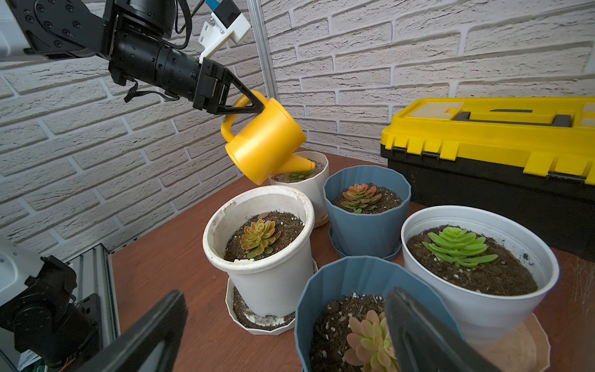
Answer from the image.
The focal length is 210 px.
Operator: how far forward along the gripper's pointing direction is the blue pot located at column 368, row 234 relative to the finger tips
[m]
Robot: approx. 0.189 metres
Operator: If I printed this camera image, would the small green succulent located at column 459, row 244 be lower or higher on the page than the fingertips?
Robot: higher
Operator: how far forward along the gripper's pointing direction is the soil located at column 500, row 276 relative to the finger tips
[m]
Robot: approx. 0.098 metres
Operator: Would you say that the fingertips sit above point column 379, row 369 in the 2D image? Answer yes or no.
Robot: yes
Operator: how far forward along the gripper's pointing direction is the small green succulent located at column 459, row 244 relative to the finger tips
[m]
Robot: approx. 0.124 metres
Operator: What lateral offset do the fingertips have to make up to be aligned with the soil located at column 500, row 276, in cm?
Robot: right 22.9 centimetres
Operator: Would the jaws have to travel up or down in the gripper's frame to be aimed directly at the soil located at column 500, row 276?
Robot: down
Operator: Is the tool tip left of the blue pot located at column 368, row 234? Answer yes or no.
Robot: yes
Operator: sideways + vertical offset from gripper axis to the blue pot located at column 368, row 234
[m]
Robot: right 0.122 metres and down 0.119 metres
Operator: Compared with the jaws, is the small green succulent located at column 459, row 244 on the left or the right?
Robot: right
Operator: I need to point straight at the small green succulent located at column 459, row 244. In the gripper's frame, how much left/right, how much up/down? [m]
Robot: right 0.198 metres and down 0.079 metres
